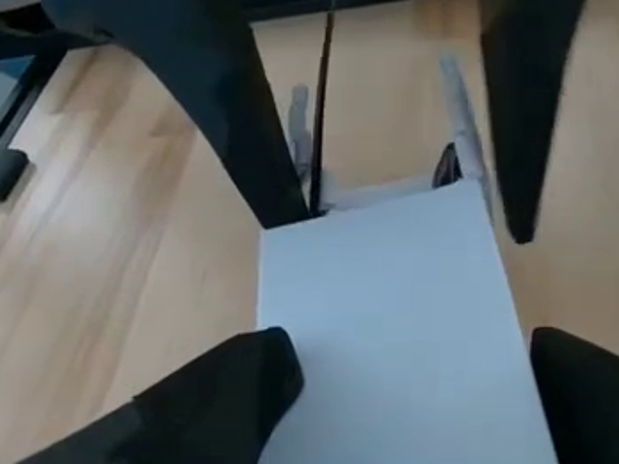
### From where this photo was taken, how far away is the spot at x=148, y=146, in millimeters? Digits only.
242

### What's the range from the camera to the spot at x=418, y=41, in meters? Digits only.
0.242

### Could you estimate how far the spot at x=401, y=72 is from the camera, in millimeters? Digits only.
232

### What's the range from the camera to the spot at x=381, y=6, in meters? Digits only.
0.266

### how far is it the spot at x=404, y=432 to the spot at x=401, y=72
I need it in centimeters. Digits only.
17.3

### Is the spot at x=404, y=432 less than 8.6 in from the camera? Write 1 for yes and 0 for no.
1

